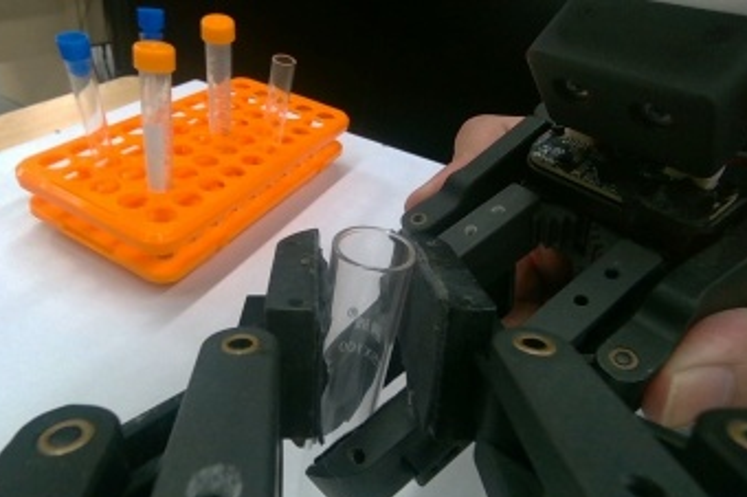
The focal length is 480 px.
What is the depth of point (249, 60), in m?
1.265
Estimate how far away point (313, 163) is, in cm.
39.6
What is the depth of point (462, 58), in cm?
91.1
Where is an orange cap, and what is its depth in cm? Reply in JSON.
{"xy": [218, 25], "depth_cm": 30.0}
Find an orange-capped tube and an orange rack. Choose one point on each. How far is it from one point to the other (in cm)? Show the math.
Orange-capped tube: at (152, 53), depth: about 24.3 cm
Orange rack: at (157, 232), depth: about 26.0 cm
Offset across the image: about 9.0 cm
Depth offset = 26.0 - 24.3 = 1.7 cm
Total distance = sqrt(offset across the image^2 + depth offset^2) = sqrt(9.0^2 + 1.7^2) = 9.2 cm
